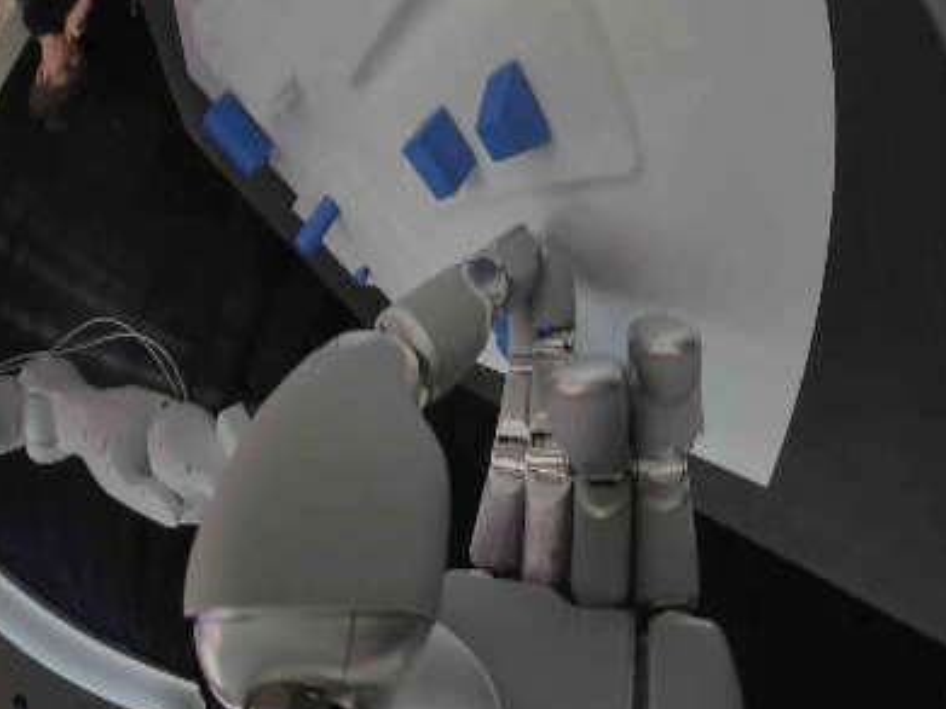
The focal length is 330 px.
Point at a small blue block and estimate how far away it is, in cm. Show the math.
Position in the image: (441, 153)
Endpoints: (422, 127), (461, 183)
Apparent span = √((461 − 422)² + (183 − 127)²) = 68 px
Real span ≈ 2.0 cm
Depth = focal length × real span ÷ apparent span = 330 × 2.0 ÷ 68 = 9.7 cm
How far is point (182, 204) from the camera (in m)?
0.46
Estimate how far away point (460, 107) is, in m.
0.09
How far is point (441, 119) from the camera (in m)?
0.10
